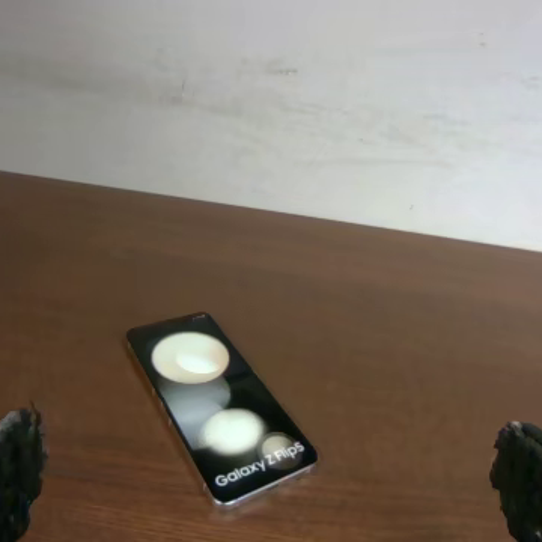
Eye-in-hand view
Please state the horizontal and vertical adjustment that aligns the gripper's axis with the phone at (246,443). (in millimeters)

left 20, down 156

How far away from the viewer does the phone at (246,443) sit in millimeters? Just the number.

303

